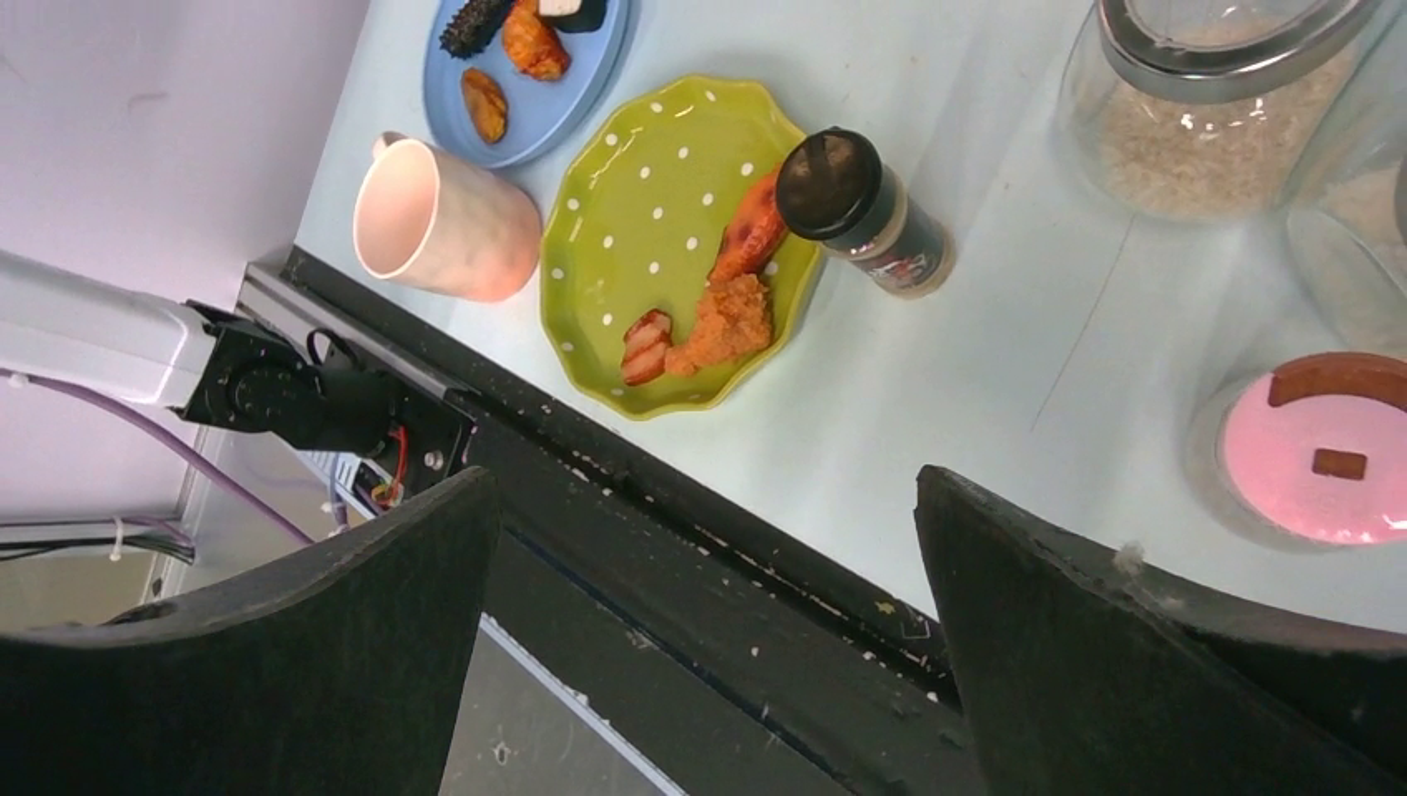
Does the right half of the photo contain less or more of the pink cup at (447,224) than the left half? Answer: less
A curtain drawn sideways across the camera's view hides the black-capped spice bottle at (847,208) sooner than the pink cup. Was it drawn from the left or right? Answer: right
If the image is split into two equal columns numbered 0 and 1 from the right, which holds the pink-lidded jar, column 0 or column 1? Answer: column 0
Leaving out the nearer of the pink cup and the black-capped spice bottle at (847,208) to the camera, is the pink cup the one left? Answer: yes
